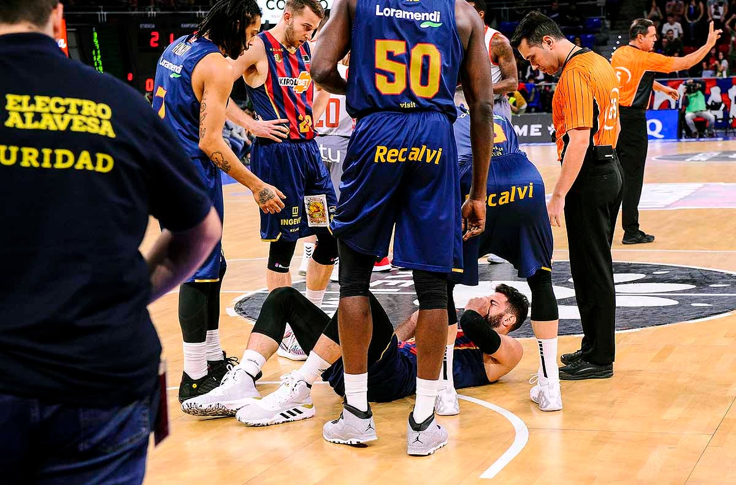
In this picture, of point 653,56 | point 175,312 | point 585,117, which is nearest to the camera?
point 585,117

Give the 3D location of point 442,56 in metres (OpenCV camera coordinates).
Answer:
(0.30, -0.74, 3.62)

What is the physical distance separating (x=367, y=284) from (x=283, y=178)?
5.90 feet

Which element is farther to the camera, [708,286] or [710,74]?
[710,74]

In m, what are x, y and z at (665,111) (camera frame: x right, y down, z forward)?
(6.90, -3.05, 21.14)

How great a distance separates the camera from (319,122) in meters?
7.95

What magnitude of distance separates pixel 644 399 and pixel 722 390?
383 mm

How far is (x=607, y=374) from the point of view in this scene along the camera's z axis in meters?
4.58

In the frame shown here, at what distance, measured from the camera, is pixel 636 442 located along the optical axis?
3.63m

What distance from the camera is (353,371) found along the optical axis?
12.2ft

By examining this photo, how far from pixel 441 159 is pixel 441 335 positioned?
2.30 ft

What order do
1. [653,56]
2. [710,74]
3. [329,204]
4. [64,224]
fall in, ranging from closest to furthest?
[64,224] < [329,204] < [653,56] < [710,74]

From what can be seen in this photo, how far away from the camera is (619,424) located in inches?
152

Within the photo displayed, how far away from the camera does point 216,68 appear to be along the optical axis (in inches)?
164

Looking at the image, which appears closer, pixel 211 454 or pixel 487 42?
pixel 211 454

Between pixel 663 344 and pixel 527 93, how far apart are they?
19.1 metres

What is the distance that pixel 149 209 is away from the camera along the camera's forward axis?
1753mm

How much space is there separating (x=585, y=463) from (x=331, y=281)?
4.44 meters

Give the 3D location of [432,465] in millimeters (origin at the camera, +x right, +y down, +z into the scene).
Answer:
(245, 851, 3482)

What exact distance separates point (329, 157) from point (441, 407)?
4.06 m

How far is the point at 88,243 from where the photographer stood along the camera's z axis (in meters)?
1.59

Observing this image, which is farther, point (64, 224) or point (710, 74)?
point (710, 74)

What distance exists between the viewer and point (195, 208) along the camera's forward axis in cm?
180
